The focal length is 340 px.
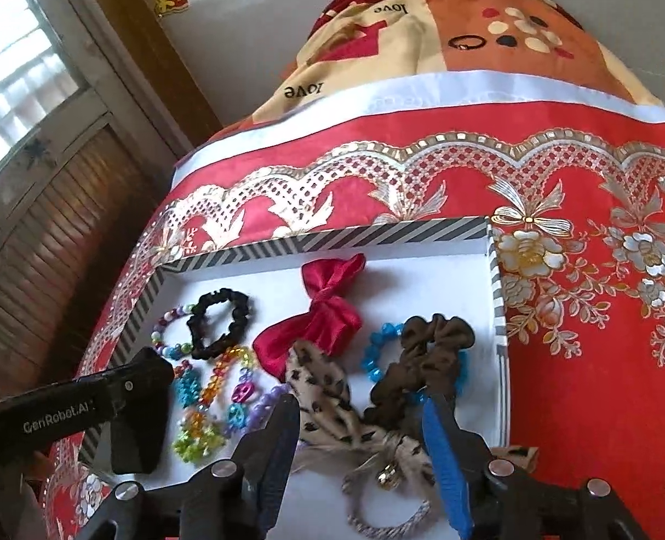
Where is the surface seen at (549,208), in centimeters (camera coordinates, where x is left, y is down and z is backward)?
(-17.8, -5.7, -23.7)

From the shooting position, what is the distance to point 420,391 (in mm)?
166

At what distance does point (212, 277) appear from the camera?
13.12 inches

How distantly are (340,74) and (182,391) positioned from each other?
15.71 inches

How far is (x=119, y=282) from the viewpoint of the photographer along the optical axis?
1.460 feet

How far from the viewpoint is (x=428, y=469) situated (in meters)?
0.129

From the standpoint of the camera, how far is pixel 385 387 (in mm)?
173

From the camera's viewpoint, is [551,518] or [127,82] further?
[127,82]

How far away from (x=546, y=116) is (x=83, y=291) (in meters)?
0.725

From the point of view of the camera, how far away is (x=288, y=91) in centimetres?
40.9

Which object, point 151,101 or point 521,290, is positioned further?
point 151,101

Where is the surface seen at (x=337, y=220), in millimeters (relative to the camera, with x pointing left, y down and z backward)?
(-5, -47, -317)

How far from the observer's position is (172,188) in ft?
1.643

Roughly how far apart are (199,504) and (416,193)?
285mm

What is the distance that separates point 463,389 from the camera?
0.570ft

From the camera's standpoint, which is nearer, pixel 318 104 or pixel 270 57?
pixel 318 104

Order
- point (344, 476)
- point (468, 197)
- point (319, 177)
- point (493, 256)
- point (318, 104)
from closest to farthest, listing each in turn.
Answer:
point (344, 476) → point (493, 256) → point (468, 197) → point (319, 177) → point (318, 104)

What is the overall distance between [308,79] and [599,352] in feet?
1.439

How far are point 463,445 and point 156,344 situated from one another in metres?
0.307

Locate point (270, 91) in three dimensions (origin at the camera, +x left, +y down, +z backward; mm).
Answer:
(146, -413, -691)

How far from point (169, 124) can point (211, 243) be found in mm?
477

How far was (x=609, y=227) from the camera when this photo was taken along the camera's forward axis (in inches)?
8.04

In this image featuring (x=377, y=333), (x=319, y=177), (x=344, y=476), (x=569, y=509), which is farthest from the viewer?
(x=319, y=177)
